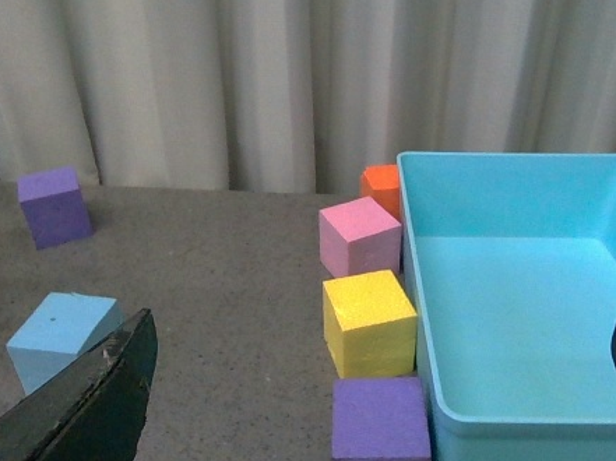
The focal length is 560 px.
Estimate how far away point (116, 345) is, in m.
0.086
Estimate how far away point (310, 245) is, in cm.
59.7
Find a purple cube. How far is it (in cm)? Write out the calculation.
Position in the image: (380, 433)
Edges: (332, 448), (428, 445)
Span in the image = √((428 − 332)² + (448 − 445)²) = 96 px
True span ≈ 5.6 cm
Distance from the camera = focal length × true span / span in the image = 560 × 5.6 / 96 = 32.7 cm
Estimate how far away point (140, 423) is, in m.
0.093
